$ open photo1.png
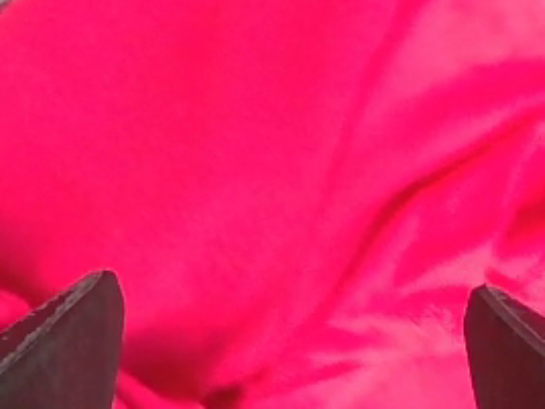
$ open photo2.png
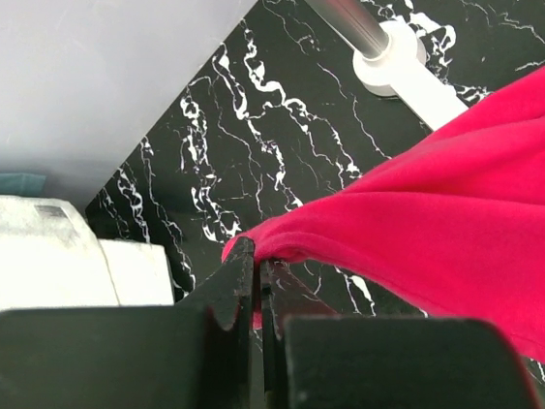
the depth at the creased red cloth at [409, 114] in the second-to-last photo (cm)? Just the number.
21.2
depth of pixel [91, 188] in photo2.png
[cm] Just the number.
58.3
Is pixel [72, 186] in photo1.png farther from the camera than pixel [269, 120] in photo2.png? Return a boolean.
False
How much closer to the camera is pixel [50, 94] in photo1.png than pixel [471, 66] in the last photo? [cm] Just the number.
12.1
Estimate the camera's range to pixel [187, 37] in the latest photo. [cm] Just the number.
44.4
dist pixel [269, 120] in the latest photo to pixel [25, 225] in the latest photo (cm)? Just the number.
30.2
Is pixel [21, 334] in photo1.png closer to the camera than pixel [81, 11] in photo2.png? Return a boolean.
True
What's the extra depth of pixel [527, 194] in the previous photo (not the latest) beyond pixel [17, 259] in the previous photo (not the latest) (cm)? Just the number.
4.0
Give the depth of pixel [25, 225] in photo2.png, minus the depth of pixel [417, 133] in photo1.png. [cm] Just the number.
21.0
